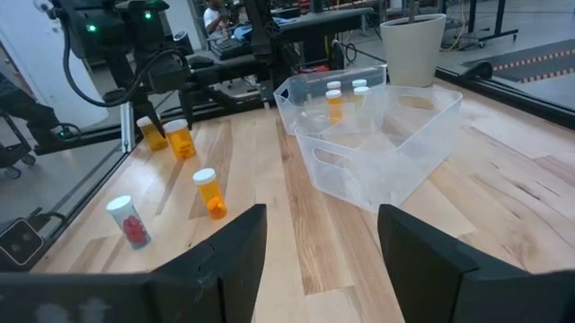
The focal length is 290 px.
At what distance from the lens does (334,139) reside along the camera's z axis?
51.6 cm

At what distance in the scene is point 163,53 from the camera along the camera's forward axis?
0.452 m

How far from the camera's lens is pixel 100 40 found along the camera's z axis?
0.400 m

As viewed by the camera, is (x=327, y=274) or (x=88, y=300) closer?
(x=88, y=300)

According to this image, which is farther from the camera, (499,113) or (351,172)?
(499,113)

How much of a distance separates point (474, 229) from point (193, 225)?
321 millimetres

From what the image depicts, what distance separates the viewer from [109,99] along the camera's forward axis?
459 millimetres

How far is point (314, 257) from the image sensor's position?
29.0cm

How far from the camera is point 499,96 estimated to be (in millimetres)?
528

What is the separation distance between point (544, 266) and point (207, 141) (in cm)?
57.0

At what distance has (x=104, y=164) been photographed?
1.965 ft

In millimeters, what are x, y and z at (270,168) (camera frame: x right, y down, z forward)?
(-31, 10, 467)

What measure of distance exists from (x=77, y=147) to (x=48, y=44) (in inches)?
129.80

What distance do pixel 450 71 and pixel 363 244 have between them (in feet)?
1.888

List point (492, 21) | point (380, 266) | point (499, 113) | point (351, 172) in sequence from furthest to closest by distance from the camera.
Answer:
1. point (492, 21)
2. point (499, 113)
3. point (351, 172)
4. point (380, 266)

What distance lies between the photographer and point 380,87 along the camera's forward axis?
0.490 m

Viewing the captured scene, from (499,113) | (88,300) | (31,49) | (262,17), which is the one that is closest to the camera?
(88,300)

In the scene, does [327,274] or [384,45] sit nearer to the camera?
[327,274]

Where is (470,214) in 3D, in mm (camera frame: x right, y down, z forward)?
(190, 56, 301)

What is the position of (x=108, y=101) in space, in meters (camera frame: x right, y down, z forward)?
(-0.292, -0.097, 0.459)

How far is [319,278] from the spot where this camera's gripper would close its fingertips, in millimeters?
182

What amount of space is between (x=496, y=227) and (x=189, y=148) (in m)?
0.493

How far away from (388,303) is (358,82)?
1.421ft

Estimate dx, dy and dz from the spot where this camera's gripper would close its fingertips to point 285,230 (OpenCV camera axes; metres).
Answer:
(-0.016, 0.060, 0.224)

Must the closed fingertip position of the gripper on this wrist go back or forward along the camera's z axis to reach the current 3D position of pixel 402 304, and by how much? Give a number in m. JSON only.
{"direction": "back", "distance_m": 0.026}

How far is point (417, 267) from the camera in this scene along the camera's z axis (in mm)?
72

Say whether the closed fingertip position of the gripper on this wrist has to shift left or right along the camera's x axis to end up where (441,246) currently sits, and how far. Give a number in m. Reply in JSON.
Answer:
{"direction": "right", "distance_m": 0.025}
